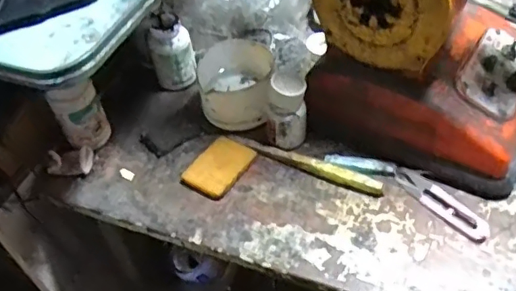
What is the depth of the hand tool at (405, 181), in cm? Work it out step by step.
Edge pixels: (329, 154), (487, 238)
Physical size across the line of sight ≈ 18.0 cm
Size in the image = √((487 − 329)² + (238 − 154)²) = 179 px
Focal length ≈ 540 px
Distance = focal length × physical size / size in the image = 540 × 18.0 / 179 = 54.3 cm
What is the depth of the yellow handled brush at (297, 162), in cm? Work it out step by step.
Edge pixels: (228, 137), (382, 189)
Physical size across the line of sight ≈ 17.2 cm
Size in the image = √((382 − 228)² + (189 − 137)²) = 163 px
Distance = focal length × physical size / size in the image = 540 × 17.2 / 163 = 57.0 cm
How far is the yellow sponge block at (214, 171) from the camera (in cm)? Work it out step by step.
Edge pixels: (239, 142), (198, 190)
Physical size across the line of sight ≈ 6.8 cm
Size in the image = √((239 − 198)² + (190 − 142)²) = 63 px
Distance = focal length × physical size / size in the image = 540 × 6.8 / 63 = 58.3 cm
